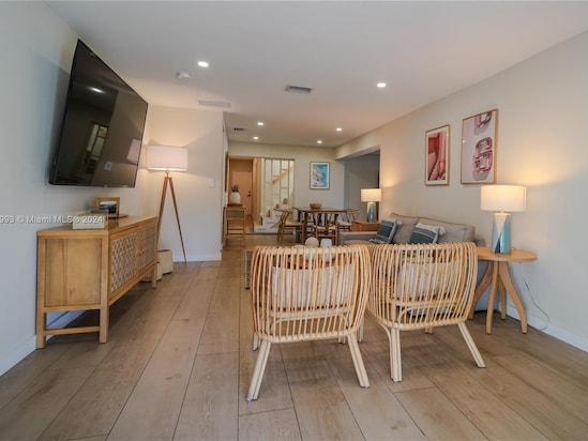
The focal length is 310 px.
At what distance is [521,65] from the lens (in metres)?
2.68

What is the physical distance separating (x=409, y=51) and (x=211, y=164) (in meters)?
3.20

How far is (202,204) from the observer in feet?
16.0

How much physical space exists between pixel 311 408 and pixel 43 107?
252cm

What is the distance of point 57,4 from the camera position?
2163 mm

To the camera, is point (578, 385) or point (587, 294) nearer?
point (578, 385)

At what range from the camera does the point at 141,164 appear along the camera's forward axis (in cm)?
447

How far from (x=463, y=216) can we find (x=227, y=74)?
3007 mm

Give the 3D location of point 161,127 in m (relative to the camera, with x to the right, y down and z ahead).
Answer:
(-1.94, -1.36, 4.63)

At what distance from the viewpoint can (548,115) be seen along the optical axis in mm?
2427

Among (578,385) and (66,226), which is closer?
(578,385)

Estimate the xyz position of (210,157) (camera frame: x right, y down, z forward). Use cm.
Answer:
(-127, -96, 479)

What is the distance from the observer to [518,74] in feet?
8.87

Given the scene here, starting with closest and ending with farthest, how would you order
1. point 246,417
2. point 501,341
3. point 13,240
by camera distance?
point 246,417
point 13,240
point 501,341

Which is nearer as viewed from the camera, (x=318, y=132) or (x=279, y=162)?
(x=318, y=132)

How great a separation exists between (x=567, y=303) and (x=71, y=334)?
3752mm

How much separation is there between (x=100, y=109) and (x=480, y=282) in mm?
3599

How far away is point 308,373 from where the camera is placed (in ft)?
6.08

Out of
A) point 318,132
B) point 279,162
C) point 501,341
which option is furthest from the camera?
point 279,162

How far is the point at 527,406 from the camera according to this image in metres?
1.52

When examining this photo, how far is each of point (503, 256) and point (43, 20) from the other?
3.72 metres

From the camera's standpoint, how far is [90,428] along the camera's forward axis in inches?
55.3

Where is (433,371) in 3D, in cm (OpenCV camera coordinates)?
(85, 92, 185)
